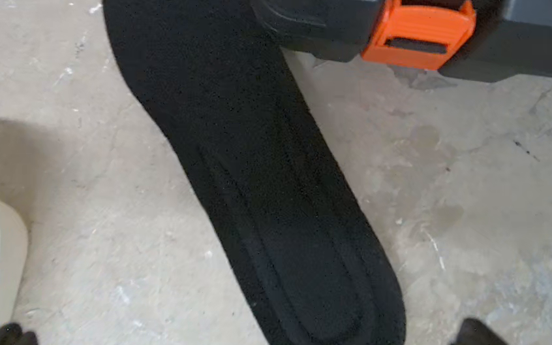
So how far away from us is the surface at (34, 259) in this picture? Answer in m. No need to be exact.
0.21 meters
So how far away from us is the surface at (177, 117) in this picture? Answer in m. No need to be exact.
0.22 meters
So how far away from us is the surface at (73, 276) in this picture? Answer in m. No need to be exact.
0.21 meters
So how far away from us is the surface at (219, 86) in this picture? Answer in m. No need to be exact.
0.22 meters
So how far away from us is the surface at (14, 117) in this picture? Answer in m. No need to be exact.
0.22 meters
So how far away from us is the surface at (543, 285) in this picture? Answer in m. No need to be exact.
0.23 meters
